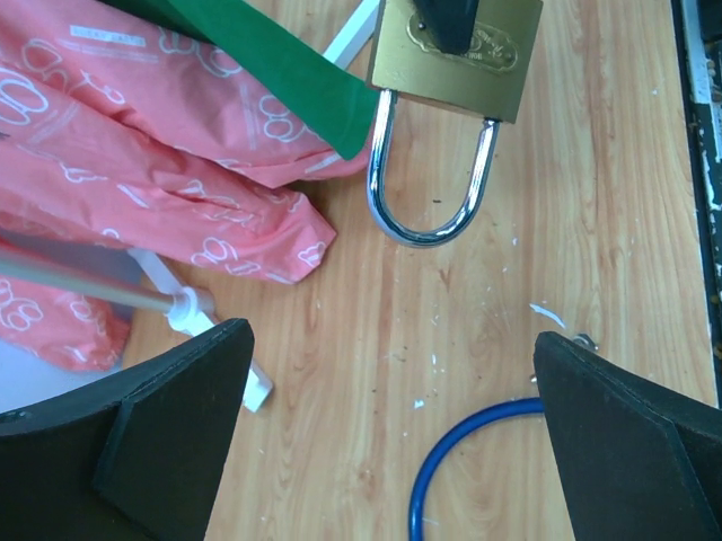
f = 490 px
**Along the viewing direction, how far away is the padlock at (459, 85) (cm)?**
18.9 centimetres

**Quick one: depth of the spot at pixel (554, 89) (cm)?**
43.4 centimetres

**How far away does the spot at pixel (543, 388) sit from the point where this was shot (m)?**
0.135 metres

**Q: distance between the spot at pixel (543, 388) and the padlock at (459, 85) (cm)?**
12.0 centimetres

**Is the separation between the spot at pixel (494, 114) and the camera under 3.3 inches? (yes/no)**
No

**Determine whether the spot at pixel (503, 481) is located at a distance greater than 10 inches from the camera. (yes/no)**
Yes

